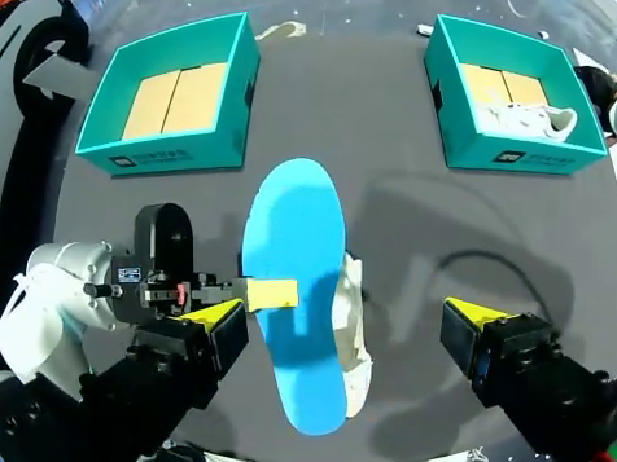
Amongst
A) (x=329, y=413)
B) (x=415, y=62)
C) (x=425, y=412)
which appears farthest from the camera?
(x=415, y=62)

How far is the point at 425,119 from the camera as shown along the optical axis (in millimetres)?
489

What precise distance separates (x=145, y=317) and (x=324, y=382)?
165mm

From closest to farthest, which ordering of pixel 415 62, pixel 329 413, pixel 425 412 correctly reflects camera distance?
pixel 329 413
pixel 425 412
pixel 415 62

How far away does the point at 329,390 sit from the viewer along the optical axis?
210 mm

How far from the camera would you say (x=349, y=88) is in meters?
0.517

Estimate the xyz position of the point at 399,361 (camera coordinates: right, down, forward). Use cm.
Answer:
(15.2, 23.3, 42.4)

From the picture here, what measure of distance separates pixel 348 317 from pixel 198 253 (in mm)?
304

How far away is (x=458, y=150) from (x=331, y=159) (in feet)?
0.769

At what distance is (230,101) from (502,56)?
622 millimetres

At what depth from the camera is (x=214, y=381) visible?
8.3 centimetres

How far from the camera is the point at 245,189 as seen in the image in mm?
504

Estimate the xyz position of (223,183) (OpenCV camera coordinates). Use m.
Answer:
(-0.167, -0.090, 0.512)

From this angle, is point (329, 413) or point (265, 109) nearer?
point (329, 413)

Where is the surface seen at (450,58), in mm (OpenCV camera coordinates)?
(248, -309, 373)

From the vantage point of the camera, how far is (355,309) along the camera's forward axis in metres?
0.357

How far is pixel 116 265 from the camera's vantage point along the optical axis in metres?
0.215

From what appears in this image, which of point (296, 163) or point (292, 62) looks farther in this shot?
point (292, 62)

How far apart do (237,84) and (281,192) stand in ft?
1.055

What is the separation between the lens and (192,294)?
20.6 centimetres

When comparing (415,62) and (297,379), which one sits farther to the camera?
(415,62)

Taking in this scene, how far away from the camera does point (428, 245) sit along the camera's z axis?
452 millimetres

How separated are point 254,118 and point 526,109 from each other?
55.5cm
